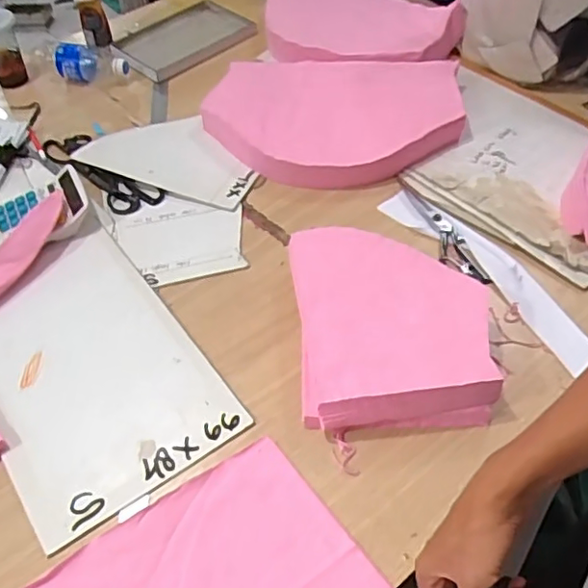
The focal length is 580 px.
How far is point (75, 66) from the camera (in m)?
1.069
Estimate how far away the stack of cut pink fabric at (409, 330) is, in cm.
69.0
